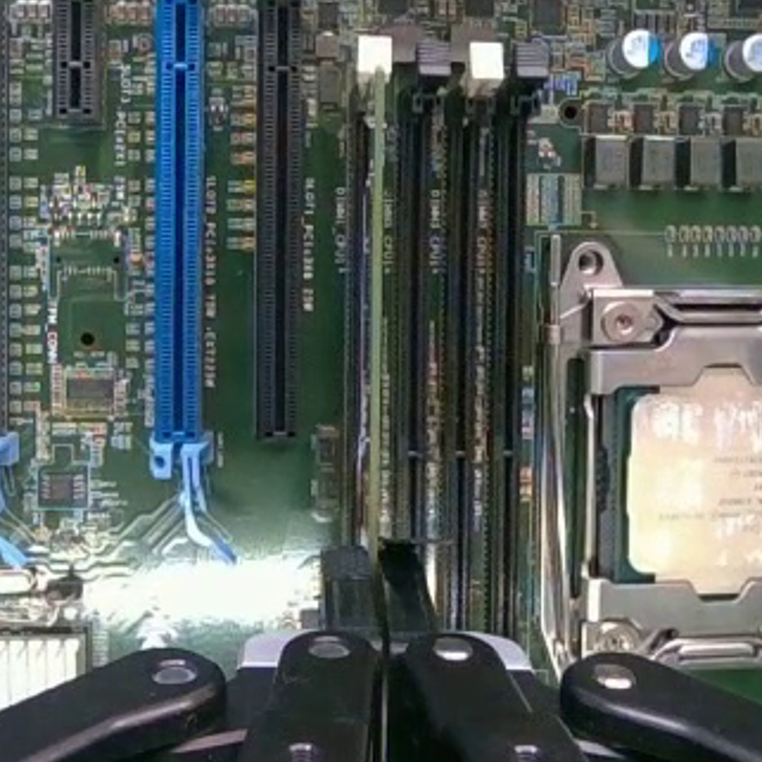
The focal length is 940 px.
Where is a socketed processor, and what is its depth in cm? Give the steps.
Position in the image: (722, 494)
Edges: (724, 369), (724, 594)
Apparent span = 594 - 369 = 225 px
Real span ≈ 4.9 cm
Depth = focal length · real span / apparent span = 940 · 4.9 / 225 = 20.5 cm
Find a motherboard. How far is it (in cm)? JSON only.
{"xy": [96, 331], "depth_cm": 19.6}
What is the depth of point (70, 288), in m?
0.195
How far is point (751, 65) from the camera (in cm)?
19.8
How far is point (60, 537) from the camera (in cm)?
19.6
